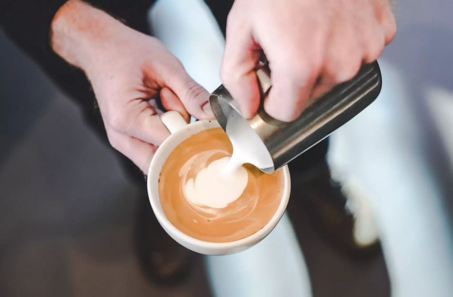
the depth at the white ceramic cup at pixel x=153, y=191? Measure in inches.
The camera is 15.9 in from the white ceramic cup at pixel x=153, y=191.
Which of the surface at x=322, y=115 and the surface at x=78, y=34 is at the greater distance from the camera?
The surface at x=78, y=34 is deeper.
When you look at this picture and think about how far things are from the camera, which would you say is nearer, the surface at x=403, y=253 or the surface at x=343, y=63?
The surface at x=343, y=63 is closer to the camera.
Camera-to-stainless steel milk pitcher at pixel x=301, y=126 range? Measure in inches.
Roughly 13.5 in.
How far is the stainless steel milk pitcher at pixel x=301, y=126 located from the white ceramic cup at pixel x=153, y=191? Measure in inches.
~4.9 in
